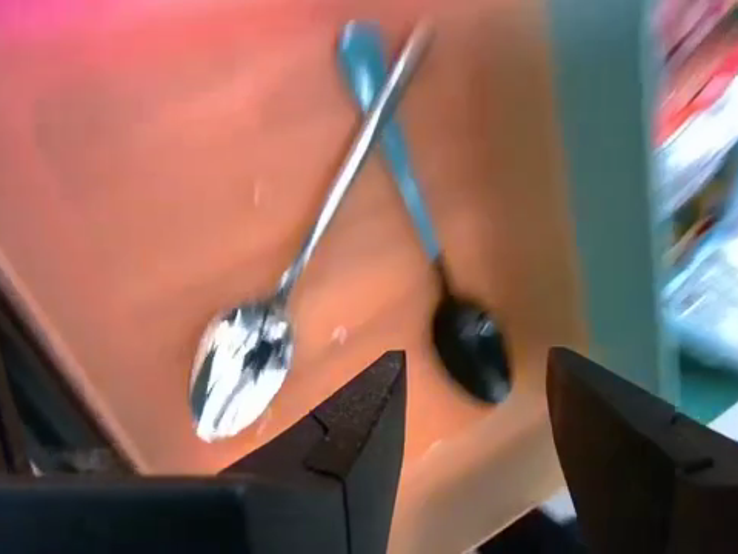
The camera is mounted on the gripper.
With x counting up from the image's left edge, would assigning the black spoon @ (468, 339)'s x to the steel spoon @ (242, 360) by mistake give an x that is too small or too large?
(A) too large
(B) too small
-> A
In a NumPy image array indexed as img[row, col] with row 0 at the top, is the row index of the steel spoon @ (242, 360) larger than that of the blue handle @ (362, 46)?
(A) yes
(B) no
-> A
Tap the steel spoon @ (242, 360) on its side farthest from the blue handle @ (362, 46). Does it scoot left or right as the camera sees it?
(A) right
(B) left
-> A
